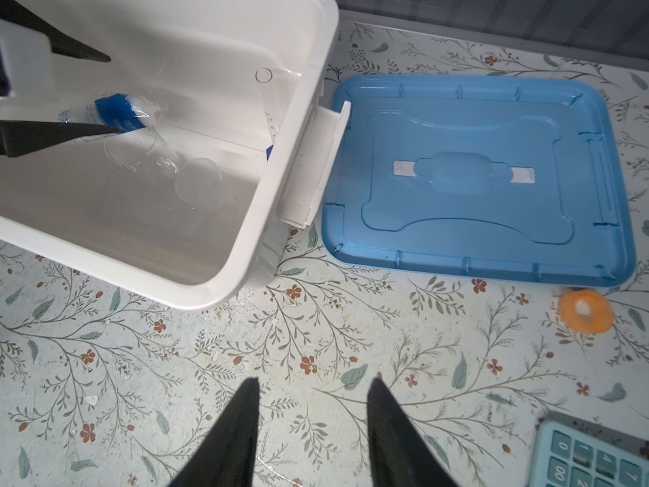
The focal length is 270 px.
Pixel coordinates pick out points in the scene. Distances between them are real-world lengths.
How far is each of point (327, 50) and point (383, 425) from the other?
0.20 metres

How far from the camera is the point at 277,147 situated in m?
0.17

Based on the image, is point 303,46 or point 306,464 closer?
point 303,46

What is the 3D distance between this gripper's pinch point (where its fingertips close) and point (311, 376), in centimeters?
22.0

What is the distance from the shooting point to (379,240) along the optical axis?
32.6 cm

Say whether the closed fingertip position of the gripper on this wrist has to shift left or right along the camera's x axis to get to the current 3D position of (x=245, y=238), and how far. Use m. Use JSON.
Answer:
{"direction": "left", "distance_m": 0.041}

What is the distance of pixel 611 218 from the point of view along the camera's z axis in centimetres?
31.9

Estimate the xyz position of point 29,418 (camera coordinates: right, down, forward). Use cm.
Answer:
(-33.2, 18.4, 29.6)

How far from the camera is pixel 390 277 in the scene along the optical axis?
32.0cm

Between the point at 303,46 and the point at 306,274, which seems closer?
the point at 303,46

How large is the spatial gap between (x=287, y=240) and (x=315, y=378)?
148mm

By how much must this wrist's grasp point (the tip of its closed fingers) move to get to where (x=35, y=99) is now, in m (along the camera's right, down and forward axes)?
(-0.136, -0.114, 0.030)

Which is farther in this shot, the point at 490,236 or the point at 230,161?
the point at 230,161

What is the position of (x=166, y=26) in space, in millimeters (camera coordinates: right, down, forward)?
(-159, -205, 264)

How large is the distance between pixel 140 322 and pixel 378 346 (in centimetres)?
27.8

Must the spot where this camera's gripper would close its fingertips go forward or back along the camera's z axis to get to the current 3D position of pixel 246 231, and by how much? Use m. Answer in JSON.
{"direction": "forward", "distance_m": 0.063}

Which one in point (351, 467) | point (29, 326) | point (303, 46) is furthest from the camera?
point (29, 326)

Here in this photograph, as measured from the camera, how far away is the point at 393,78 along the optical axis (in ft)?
1.22

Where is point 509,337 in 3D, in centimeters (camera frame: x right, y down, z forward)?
(19.6, 9.3, 30.1)

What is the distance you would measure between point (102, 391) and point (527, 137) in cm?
57.9

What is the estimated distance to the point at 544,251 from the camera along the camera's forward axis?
316 mm

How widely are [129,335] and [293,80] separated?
326mm

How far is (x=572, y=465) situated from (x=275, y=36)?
1.469ft

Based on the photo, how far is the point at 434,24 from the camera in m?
0.42

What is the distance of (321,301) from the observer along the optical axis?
316 mm

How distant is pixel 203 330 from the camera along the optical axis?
31.3cm

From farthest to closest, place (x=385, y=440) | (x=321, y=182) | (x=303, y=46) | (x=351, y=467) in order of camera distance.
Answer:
(x=351, y=467), (x=303, y=46), (x=321, y=182), (x=385, y=440)
